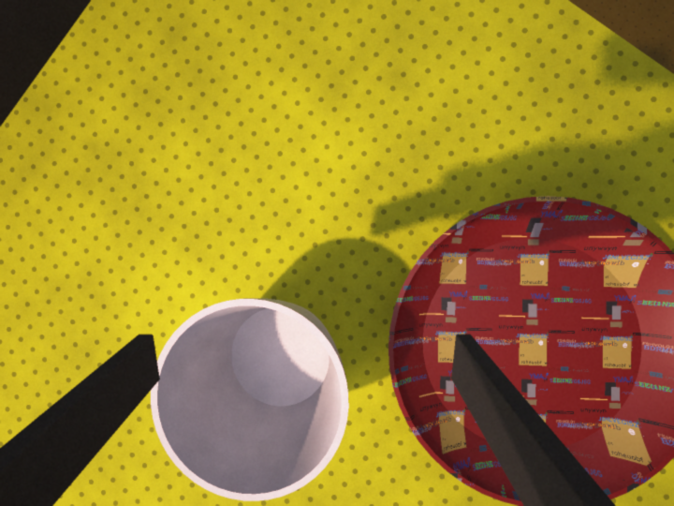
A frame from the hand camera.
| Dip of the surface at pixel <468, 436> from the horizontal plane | 31° |
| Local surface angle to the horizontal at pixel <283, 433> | 79° |
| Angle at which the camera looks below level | 87° |
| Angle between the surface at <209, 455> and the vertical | 8° |
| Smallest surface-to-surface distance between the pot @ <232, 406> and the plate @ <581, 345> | 32 millimetres |
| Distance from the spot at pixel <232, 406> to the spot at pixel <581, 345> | 242 millimetres |
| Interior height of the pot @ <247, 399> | 69 millimetres |
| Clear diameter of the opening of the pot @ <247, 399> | 97 millimetres |
